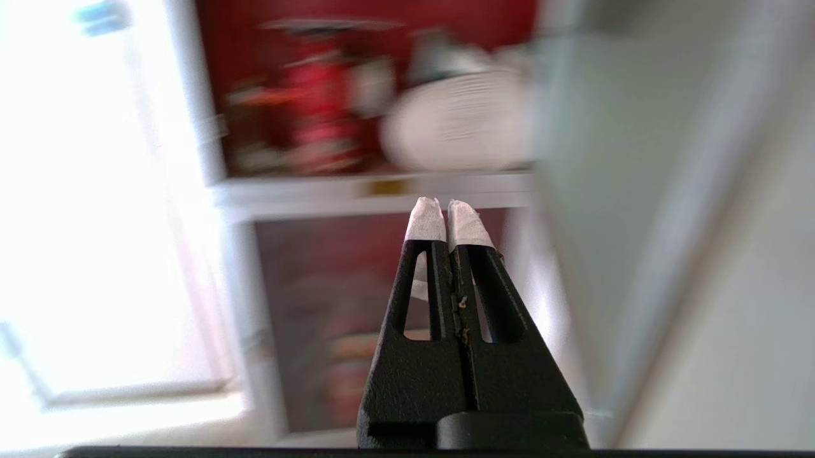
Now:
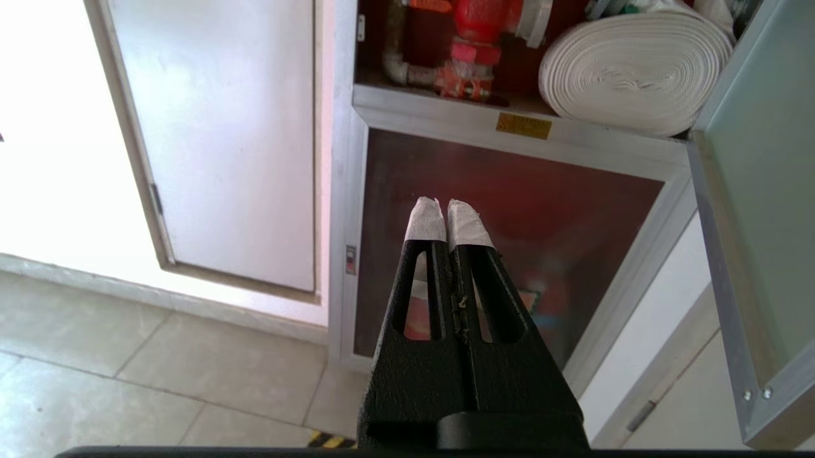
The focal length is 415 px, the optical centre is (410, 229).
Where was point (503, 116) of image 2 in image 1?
[365, 181]
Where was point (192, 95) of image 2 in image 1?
[37, 217]
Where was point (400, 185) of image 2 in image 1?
[290, 265]
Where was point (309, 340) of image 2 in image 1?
[237, 433]
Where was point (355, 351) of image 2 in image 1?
[290, 430]
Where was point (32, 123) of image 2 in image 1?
out of view
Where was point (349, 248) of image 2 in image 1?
[256, 334]
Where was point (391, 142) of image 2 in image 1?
[270, 227]
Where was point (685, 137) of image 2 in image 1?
[527, 168]
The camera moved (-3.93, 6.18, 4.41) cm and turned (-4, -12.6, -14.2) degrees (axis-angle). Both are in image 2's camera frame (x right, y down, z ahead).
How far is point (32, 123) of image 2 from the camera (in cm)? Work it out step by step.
Same point in image 1: out of view, so can't triangulate
Depth by eye ≈ 114.8 cm
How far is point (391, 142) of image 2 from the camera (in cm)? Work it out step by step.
Same point in image 1: (270, 227)
Lens distortion: small
Corrected for the turn = (270, 227) rotated by (4, 12.6, 14.2) degrees = (373, 177)
Parallax in y = 177 − 142 = 35 px
Pixels from centre = 177 − 229 = -52 px
Depth = (focal length × move down − pixels from centre × move ahead) ÷ parallax = (415 × 6.18 − (-52) × 4.41) ÷ 35 = (2564.7 − (-229.32)) ÷ 35 = 2794.02 ÷ 35 = 79.8 cm
